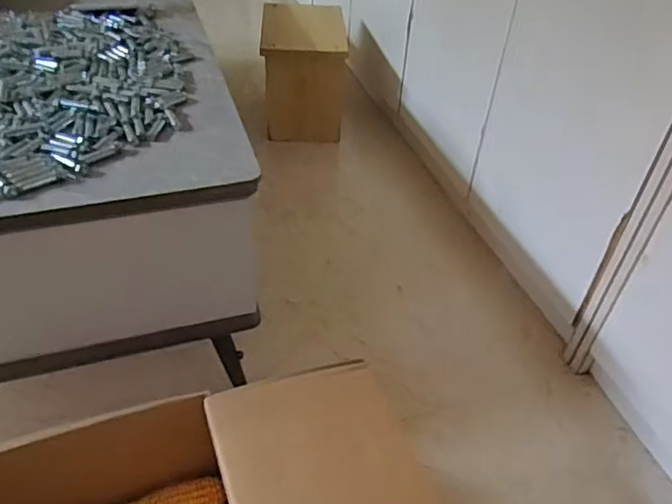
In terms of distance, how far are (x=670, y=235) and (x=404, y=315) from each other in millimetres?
518

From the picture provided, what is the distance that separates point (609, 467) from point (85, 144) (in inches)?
37.38

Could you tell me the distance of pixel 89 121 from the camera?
30.45 inches

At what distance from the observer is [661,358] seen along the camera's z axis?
34.82 inches

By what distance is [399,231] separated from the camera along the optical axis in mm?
1403

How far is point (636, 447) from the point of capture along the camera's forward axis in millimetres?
990

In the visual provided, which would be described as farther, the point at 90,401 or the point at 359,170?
the point at 359,170

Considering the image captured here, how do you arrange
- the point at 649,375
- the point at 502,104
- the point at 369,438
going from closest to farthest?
1. the point at 369,438
2. the point at 649,375
3. the point at 502,104

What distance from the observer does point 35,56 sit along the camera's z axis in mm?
909

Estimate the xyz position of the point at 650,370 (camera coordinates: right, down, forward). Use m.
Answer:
(0.497, 0.187, 0.908)

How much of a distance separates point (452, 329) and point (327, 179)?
61.7 centimetres

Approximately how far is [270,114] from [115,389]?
0.85 metres

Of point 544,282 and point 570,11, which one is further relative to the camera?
point 544,282

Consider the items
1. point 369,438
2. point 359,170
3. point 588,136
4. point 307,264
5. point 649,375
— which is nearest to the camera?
point 369,438

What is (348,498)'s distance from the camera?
60.8 centimetres

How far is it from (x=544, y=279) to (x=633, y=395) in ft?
0.95

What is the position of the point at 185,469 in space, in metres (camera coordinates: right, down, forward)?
(-0.229, 0.334, 0.905)

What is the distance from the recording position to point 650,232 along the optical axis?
2.813 feet

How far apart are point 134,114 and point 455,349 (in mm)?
713

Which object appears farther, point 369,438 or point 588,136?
point 588,136

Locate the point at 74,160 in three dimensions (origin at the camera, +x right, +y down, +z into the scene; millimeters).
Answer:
(-309, -108, 706)

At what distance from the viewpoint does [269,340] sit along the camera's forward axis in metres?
1.10

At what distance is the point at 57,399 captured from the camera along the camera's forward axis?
1041 mm
